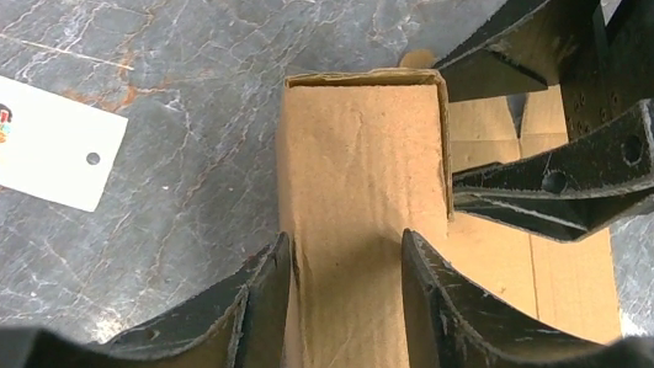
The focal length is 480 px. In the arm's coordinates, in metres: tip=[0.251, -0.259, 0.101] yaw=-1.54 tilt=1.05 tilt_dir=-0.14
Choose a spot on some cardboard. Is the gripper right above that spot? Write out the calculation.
Cardboard: at (363, 138)
Spot straight below the gripper: (343, 246)
Gap right in the image ~ 0.006 m
Gap up in the image ~ 0.033 m
Image right, in the arm's axes = (cos(yaw), sin(yaw)) = (cos(-1.54), sin(-1.54)) = (0.031, -1.000)
Image up, in the arm's axes = (-sin(yaw), cos(yaw)) = (1.000, 0.031)
Move = gap right * image right + gap up * image up = 0.006 * (0.031, -1.000) + 0.033 * (1.000, 0.031) = (0.033, -0.005) m
New position = tip + move = (0.251, -0.259) + (0.033, -0.005) = (0.284, -0.264) m
Length of the move = sqrt(0.033**2 + (-0.005)**2) = 0.033 m
Lined up (within 0.02 m)? 0.033 >= 0.02, so no
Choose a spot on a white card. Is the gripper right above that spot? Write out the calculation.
White card: at (41, 144)
Spot straight below the gripper: (343, 246)
Gap right in the image ~ -0.111 m
Gap up in the image ~ 0.045 m
Image right, in the arm's axes = (cos(yaw), sin(yaw)) = (cos(-1.54), sin(-1.54)) = (0.031, -1.000)
Image up, in the arm's axes = (-sin(yaw), cos(yaw)) = (1.000, 0.031)
Move = gap right * image right + gap up * image up = -0.111 * (0.031, -1.000) + 0.045 * (1.000, 0.031) = (0.042, 0.112) m
New position = tip + move = (0.251, -0.259) + (0.042, 0.112) = (0.293, -0.147) m
Length of the move = sqrt(0.042**2 + 0.112**2) = 0.120 m
Lined up (within 0.02 m)? 0.120 >= 0.02, so no
